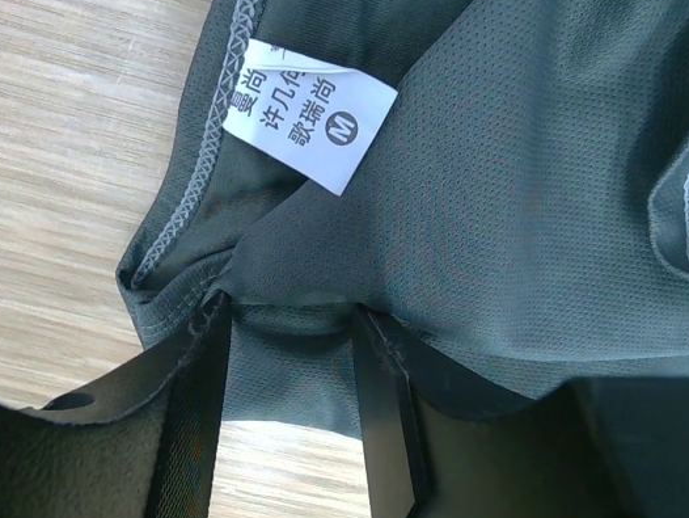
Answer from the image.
**Counting pixel columns from the left edge, does the grey cloth near (531, 209) come before the middle column?**
no

**Turning the picture 90 degrees clockwise into portrait, which half would hold the grey cloth near (531, 209), the bottom or top?**
bottom

